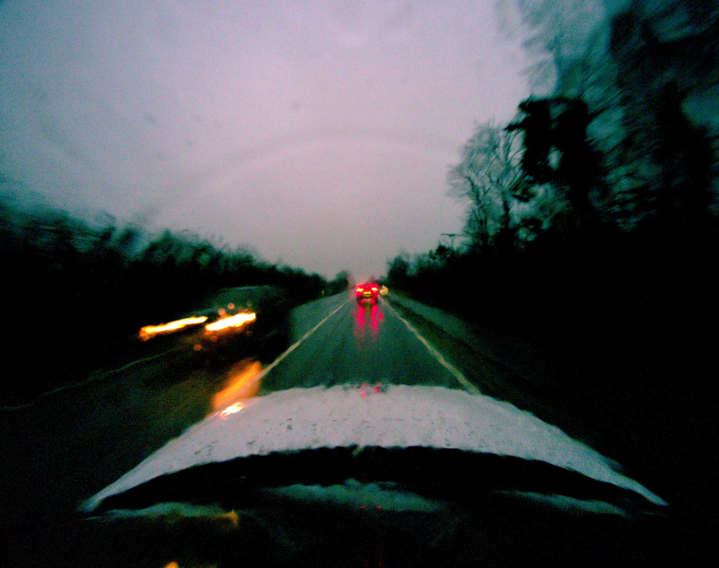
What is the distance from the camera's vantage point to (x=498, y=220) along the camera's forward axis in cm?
3044

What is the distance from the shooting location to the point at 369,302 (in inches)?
856

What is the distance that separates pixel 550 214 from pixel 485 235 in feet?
53.1

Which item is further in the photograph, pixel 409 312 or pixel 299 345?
pixel 409 312

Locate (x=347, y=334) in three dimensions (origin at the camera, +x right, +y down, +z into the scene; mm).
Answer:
(-519, 1574, 8249)

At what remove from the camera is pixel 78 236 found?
19079 mm

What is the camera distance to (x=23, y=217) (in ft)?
52.6

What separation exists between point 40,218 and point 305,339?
76.5 feet

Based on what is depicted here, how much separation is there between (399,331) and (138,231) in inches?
1063

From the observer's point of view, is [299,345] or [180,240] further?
[180,240]

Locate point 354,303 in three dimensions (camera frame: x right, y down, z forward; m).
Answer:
(-0.81, 1.69, 21.48)

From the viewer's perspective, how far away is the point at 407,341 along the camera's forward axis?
7061 millimetres

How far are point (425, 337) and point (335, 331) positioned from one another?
310cm

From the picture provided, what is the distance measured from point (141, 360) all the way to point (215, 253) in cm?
2802

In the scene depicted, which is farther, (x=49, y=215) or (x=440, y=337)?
(x=49, y=215)

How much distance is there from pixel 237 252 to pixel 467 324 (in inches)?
1690

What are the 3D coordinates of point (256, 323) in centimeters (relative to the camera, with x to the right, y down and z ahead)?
(-296, 110, 739)

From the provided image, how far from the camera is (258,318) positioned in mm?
7391

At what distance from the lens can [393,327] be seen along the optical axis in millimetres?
9215

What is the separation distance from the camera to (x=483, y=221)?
39.8 m

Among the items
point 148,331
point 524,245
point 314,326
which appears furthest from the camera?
point 524,245

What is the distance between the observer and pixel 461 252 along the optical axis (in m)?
44.4

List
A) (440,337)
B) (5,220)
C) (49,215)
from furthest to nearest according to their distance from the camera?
1. (49,215)
2. (5,220)
3. (440,337)
